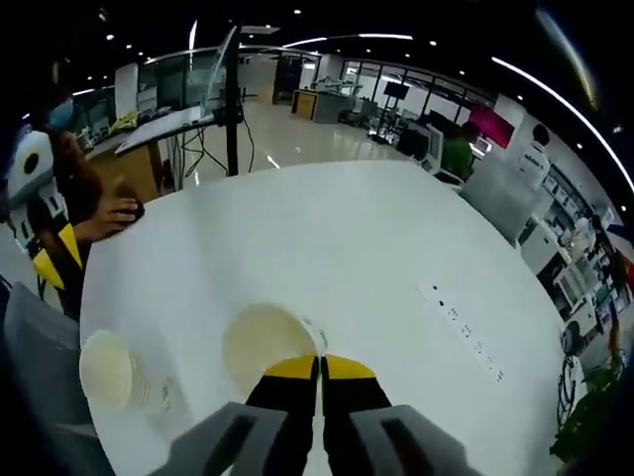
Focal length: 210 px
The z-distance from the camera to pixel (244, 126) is 320 centimeters.
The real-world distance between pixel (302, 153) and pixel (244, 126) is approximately 170 centimeters.
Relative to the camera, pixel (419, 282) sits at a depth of 34 centimeters.
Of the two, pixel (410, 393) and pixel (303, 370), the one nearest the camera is pixel (303, 370).
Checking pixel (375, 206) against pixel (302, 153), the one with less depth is pixel (375, 206).
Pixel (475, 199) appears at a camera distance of 96 centimeters.
